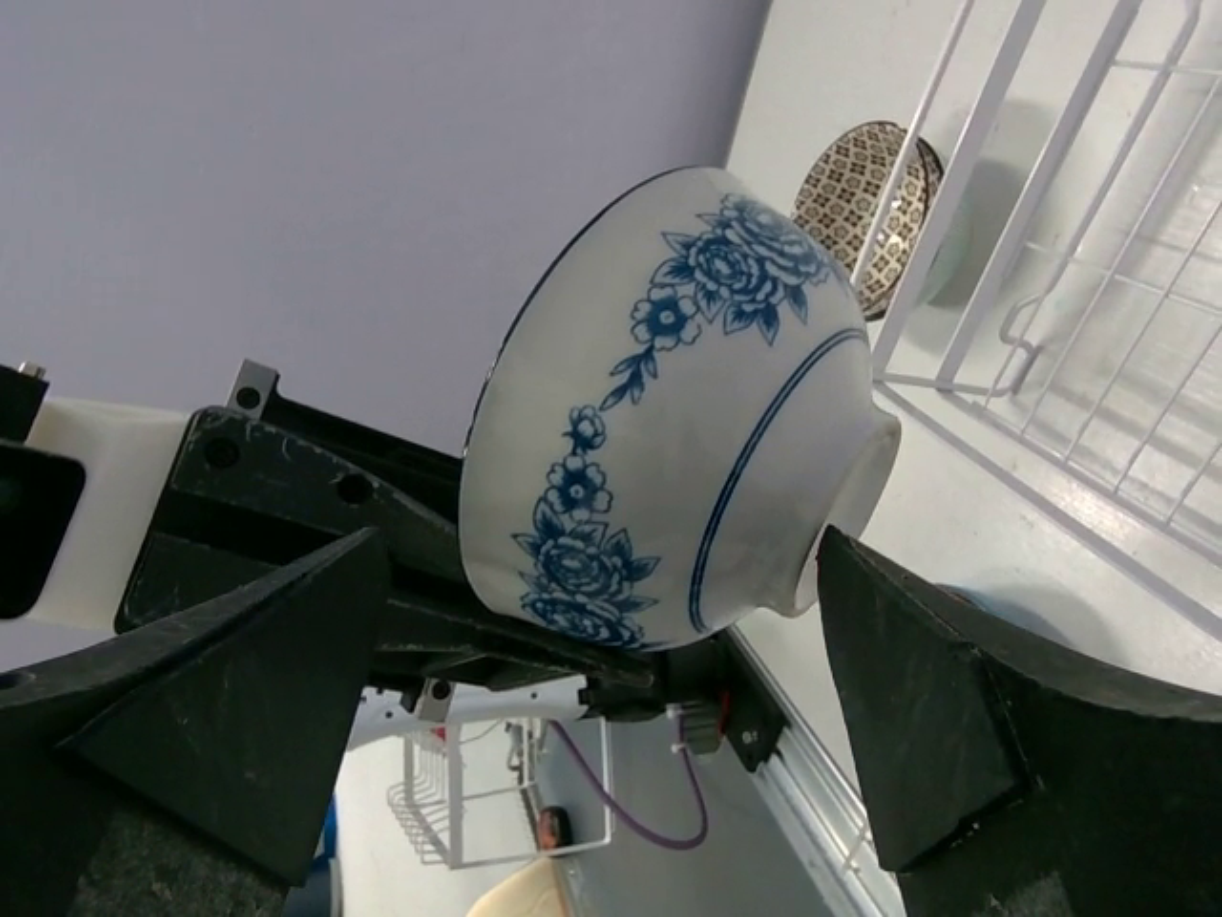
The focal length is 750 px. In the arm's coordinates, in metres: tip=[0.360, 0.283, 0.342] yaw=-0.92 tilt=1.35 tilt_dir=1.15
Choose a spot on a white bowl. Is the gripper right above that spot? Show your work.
White bowl: pixel (676, 425)
Going straight down, the gripper lands at: (599, 547)
Error right in the image ≈ 0.022 m
Error up in the image ≈ 0.021 m
Image right, in the arm's axes = (cos(yaw), sin(yaw)) = (cos(-0.92), sin(-0.92)) = (0.606, -0.796)
Image up, in the arm's axes = (-sin(yaw), cos(yaw)) = (0.796, 0.606)
Move = error right · image right + error up · image up = 0.022 · (0.606, -0.796) + 0.021 · (0.796, 0.606) = (0.030, -0.005) m
New position = tip + move = (0.360, 0.283) + (0.030, -0.005) = (0.390, 0.278) m
Length of the move = √(0.030² + (-0.005)²) = 0.030 m
Lined up (within 0.02 m)? 0.030 ≥ 0.02, so no
